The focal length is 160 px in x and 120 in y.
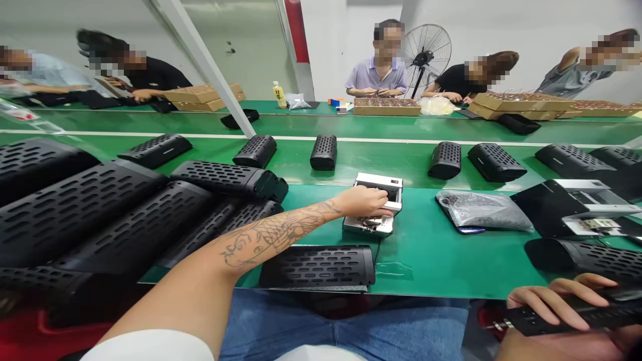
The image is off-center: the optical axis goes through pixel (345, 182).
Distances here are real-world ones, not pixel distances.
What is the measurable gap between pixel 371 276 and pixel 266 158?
2.227ft

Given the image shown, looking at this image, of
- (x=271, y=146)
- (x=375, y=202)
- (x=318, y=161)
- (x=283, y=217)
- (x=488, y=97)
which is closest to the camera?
(x=283, y=217)

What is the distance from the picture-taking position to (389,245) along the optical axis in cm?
44.2

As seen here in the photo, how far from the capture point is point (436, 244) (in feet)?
1.440

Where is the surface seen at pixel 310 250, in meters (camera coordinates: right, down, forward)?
(-0.075, 0.194, 0.342)

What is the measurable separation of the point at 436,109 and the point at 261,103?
4.125ft

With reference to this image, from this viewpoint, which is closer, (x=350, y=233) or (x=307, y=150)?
(x=350, y=233)

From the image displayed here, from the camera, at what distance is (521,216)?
1.520ft

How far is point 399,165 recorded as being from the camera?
71.0 cm

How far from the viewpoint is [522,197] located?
57.0 centimetres

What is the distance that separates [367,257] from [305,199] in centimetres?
31.9

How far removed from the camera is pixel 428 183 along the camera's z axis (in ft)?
2.052

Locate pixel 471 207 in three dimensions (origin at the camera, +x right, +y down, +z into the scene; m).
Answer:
(0.379, 0.099, 0.474)

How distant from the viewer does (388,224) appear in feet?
1.337

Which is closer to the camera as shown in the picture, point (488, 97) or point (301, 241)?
point (301, 241)

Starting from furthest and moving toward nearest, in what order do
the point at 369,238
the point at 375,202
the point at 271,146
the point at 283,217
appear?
the point at 271,146 → the point at 369,238 → the point at 375,202 → the point at 283,217

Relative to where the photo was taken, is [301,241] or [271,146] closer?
[301,241]

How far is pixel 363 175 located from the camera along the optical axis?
43.4 cm

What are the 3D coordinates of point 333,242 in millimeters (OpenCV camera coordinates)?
(-34, 227, 453)

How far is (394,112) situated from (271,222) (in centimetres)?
124.2

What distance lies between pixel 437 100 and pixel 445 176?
91.1 cm

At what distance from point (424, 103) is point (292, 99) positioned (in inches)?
39.70

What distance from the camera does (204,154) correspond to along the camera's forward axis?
0.856 metres
